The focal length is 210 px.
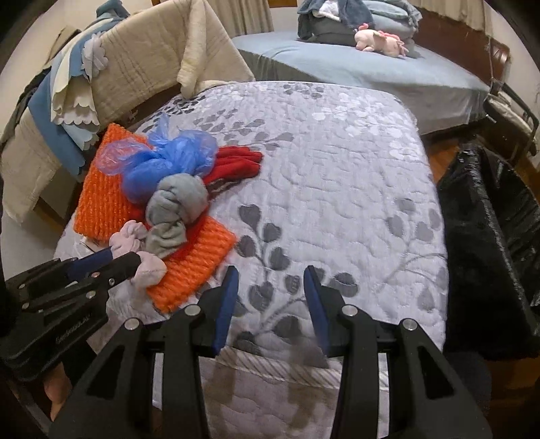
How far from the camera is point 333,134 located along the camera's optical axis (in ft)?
0.86

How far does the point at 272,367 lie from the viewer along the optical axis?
0.425ft

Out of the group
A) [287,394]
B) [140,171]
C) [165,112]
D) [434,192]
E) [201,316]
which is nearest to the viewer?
[201,316]

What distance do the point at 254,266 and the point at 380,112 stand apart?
12.64 inches

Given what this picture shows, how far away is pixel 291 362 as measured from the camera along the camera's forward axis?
0.427 feet

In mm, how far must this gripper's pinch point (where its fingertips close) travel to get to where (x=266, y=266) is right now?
47

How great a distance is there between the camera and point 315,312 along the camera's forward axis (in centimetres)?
9.0

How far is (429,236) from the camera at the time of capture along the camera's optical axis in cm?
16.3

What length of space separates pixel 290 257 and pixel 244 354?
0.300 feet

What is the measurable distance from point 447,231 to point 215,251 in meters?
0.25

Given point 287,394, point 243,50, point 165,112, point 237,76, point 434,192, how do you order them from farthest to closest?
point 243,50, point 237,76, point 165,112, point 434,192, point 287,394

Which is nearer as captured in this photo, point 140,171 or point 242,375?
point 242,375

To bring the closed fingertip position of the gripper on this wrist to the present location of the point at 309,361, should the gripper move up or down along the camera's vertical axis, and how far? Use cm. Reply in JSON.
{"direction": "down", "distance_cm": 6.9}

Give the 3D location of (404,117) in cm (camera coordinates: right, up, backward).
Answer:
(23.2, 18.3, -27.4)

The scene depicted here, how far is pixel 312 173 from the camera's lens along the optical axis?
0.748ft

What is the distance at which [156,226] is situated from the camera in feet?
0.53

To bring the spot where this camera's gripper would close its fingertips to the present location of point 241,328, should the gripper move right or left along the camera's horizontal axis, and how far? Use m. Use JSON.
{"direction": "left", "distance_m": 0.025}

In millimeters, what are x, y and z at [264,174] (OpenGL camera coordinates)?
(-8, 54, -236)

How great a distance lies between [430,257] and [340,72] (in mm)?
642

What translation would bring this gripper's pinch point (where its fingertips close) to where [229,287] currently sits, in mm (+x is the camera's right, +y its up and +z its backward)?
(-23, 3, 28)

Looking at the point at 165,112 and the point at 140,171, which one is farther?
the point at 165,112

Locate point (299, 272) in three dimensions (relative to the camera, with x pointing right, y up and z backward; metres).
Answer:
(0.023, -0.042, -0.169)

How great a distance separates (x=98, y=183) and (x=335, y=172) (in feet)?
0.86

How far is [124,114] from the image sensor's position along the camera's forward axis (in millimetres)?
429

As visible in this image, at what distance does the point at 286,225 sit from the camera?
0.641 feet

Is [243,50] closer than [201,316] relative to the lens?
No

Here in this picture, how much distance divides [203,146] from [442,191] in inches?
11.71
